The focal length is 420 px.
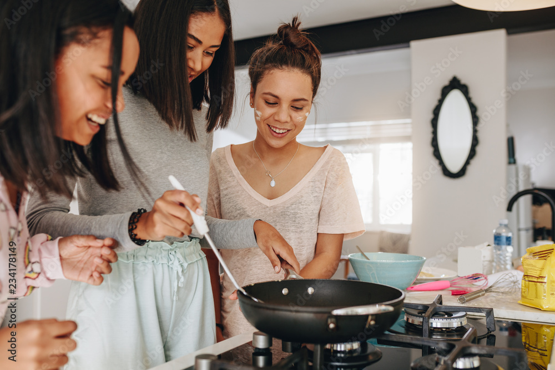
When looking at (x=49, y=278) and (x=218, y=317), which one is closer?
(x=49, y=278)

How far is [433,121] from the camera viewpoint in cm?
379

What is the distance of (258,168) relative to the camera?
4.84 feet

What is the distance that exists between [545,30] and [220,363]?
4.36m

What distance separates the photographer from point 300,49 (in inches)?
56.4

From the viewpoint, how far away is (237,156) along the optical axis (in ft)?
4.94

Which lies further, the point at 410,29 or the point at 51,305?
the point at 410,29

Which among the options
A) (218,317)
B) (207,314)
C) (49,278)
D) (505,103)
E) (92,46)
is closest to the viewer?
(92,46)

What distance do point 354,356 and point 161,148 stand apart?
626 millimetres

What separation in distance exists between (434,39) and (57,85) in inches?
151

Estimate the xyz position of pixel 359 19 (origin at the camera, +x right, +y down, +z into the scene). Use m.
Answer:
(0.77, -1.56, 3.92)

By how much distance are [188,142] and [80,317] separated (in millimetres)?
464

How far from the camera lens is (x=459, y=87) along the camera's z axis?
365 cm

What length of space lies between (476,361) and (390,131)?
520 centimetres

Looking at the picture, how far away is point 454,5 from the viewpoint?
11.9ft

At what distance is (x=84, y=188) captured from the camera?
3.12 ft

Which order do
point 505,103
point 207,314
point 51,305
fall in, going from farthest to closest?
point 505,103 → point 51,305 → point 207,314

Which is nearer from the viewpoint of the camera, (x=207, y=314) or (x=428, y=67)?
(x=207, y=314)

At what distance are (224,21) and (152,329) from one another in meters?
0.77

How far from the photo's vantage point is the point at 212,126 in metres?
1.18

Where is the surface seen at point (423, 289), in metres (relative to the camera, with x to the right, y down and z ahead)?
(0.49, 0.35, 1.40)

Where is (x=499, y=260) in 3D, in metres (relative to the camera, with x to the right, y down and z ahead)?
(0.99, 0.34, 1.88)

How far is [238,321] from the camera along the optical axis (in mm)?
1299
